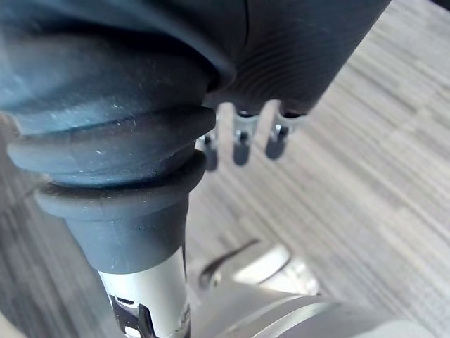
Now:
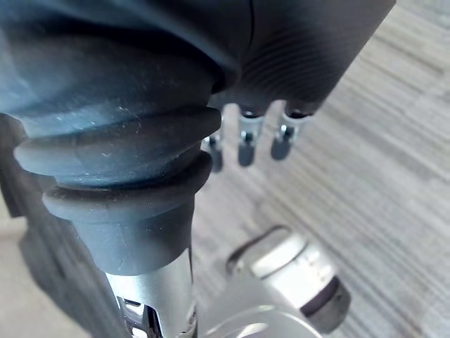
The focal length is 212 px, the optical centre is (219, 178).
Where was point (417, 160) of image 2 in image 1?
[388, 188]
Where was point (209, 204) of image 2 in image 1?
hidden
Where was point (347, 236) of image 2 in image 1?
[322, 257]
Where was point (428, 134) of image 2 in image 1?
[399, 165]
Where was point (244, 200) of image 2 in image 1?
[223, 212]
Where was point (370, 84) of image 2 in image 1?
[351, 113]
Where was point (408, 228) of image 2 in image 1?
[379, 252]
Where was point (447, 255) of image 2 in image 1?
[413, 282]
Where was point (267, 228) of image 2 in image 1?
[245, 242]
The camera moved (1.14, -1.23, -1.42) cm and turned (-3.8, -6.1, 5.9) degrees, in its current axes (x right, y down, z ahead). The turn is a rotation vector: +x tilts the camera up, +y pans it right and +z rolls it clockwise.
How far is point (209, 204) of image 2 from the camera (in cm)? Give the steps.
In image 1: hidden, so can't triangulate
Depth ≈ 59.5 cm
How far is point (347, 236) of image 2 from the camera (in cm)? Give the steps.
In image 1: (322, 257)
Lens distortion: small
With the camera's turn undone = (322, 257) rotated by (3.8, 6.1, -5.9) degrees = (356, 233)
Shift in x = 356 - 347 = 9 px, too small to triangulate
Depth ≈ 50.3 cm
